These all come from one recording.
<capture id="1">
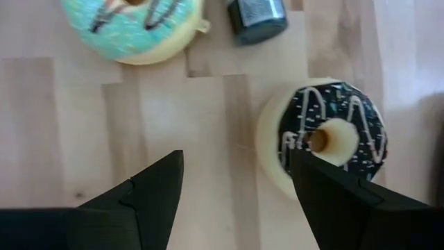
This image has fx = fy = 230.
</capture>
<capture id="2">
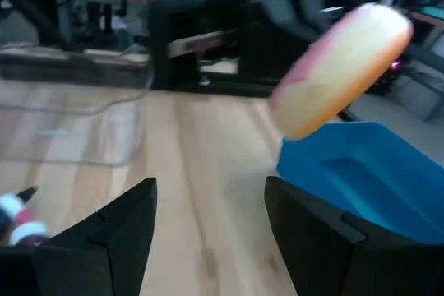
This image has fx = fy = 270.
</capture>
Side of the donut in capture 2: right.
